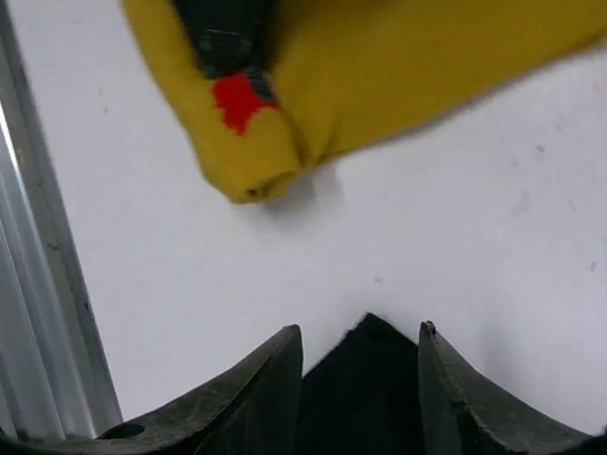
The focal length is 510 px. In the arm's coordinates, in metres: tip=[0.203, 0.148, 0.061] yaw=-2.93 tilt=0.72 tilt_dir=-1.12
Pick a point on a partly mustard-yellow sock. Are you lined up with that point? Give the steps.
Partly mustard-yellow sock: at (374, 50)
Going straight down, the gripper lands at: (392, 298)
Offset right in the picture ≈ -0.004 m
Offset up in the picture ≈ 0.091 m
Picture right, in the arm's axes = (cos(yaw), sin(yaw)) = (cos(-2.93), sin(-2.93)) = (-0.978, -0.210)
Picture up, in the arm's axes = (-sin(yaw), cos(yaw)) = (0.210, -0.978)
Move = offset right × picture right + offset up × picture up = -0.004 × (-0.978, -0.210) + 0.091 × (0.210, -0.978) = (0.023, -0.088) m
Goal = tip + move = (0.203, 0.148) + (0.023, -0.088) = (0.226, 0.060) m
Length of the move = √(0.023² + (-0.088)²) = 0.091 m
Lined up (within 0.02 m)? 0.091 ≥ 0.02, so no
